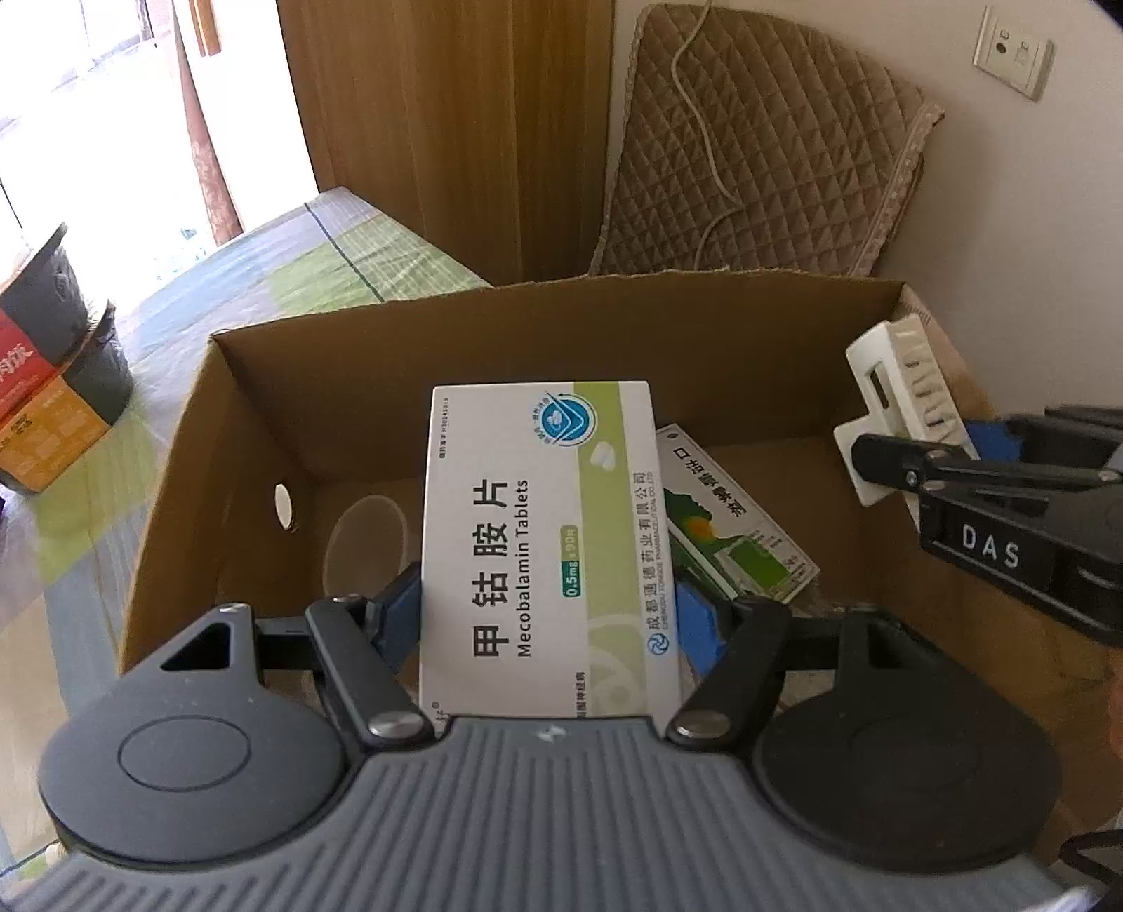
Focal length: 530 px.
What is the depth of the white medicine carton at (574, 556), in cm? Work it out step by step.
Actual span ≈ 6.8 cm
Edges: (422, 556), (669, 556)
Apparent span = 669 − 422 = 247 px
Depth = focal length × actual span ÷ apparent span = 530 × 6.8 ÷ 247 = 14.6 cm
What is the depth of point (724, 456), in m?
0.303
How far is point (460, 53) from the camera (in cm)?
50.2
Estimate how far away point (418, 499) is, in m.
0.288
